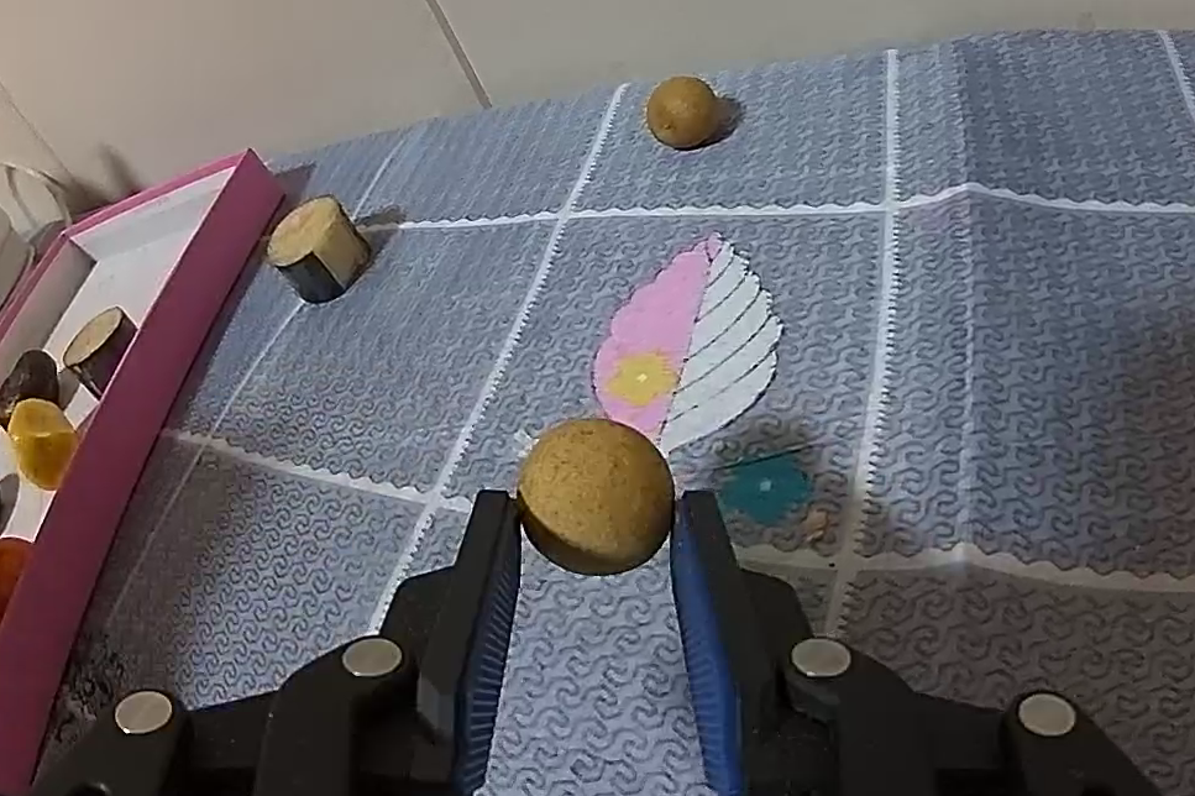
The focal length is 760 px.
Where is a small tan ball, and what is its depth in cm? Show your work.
Pixel: (598, 497)
Opposite edges: (518, 496), (674, 496)
Size in pixels = 674 - 518 = 156 px
Real size ~ 2.5 cm
Depth = focal length * real size / size in pixels = 760 * 2.5 / 156 = 12.2 cm
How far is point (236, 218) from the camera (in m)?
0.317
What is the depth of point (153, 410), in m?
0.258
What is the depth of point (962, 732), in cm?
6.8
